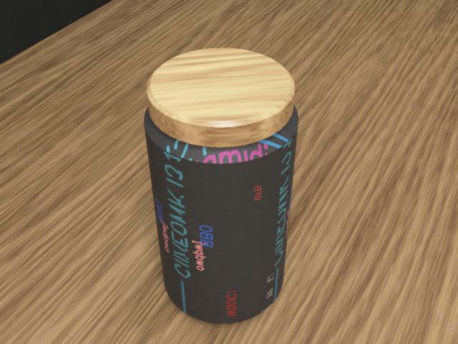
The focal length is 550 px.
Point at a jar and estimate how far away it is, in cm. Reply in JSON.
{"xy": [222, 179], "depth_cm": 25.6}
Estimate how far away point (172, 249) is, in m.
0.303
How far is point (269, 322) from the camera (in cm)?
33.7
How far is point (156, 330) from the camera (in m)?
0.333
